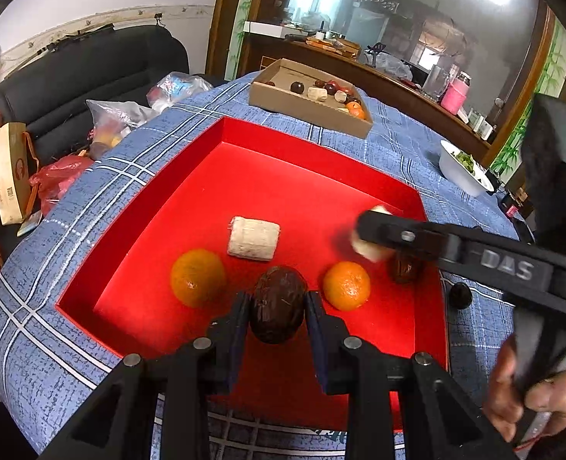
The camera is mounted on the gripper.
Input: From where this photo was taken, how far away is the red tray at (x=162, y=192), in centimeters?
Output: approximately 16.8 cm
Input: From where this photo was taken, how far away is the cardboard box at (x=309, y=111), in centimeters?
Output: approximately 33.3 cm
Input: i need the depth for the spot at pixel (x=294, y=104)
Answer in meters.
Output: approximately 0.327 m
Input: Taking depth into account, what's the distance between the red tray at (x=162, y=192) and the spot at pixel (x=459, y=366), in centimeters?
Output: approximately 29.9 cm
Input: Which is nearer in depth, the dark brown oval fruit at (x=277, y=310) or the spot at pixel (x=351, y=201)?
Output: the dark brown oval fruit at (x=277, y=310)
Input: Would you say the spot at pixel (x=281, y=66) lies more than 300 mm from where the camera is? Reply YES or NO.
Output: YES
